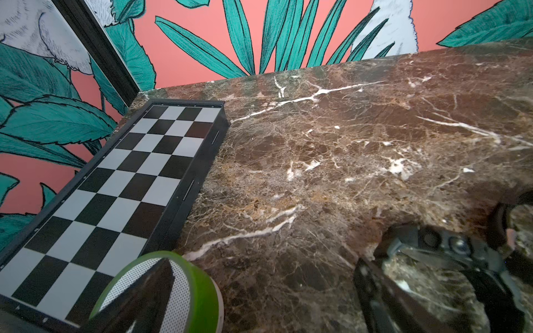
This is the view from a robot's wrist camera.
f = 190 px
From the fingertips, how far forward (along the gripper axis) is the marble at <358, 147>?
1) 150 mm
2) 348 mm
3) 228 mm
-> 1) 150 mm
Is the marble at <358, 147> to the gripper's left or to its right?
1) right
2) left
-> 1) right
